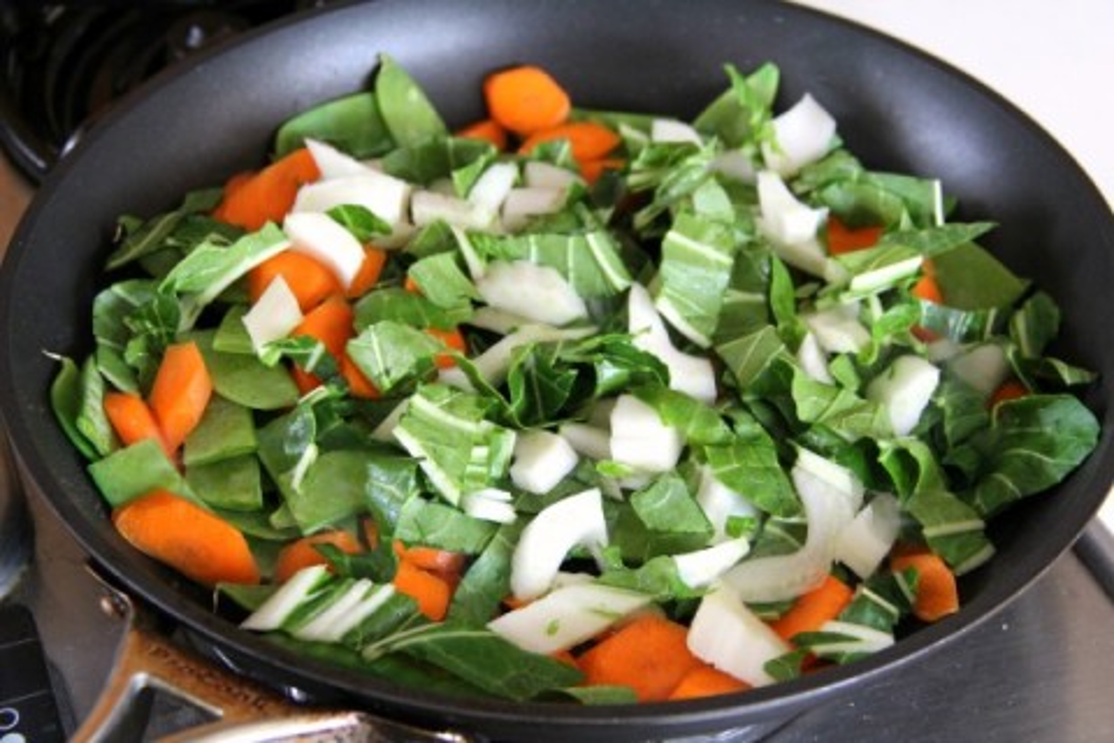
Next, the distance between the point at (718, 628) and the carrot chunk at (186, 537). Measure in inches. Number only.
Answer:
5.0
I'd like the distance from the camera to the point at (650, 542). Measure in inches. Number only.
Answer:
22.3
What distance is the carrot chunk at (186, 537) from the camera at, in inches? Number only.
Answer:
21.8
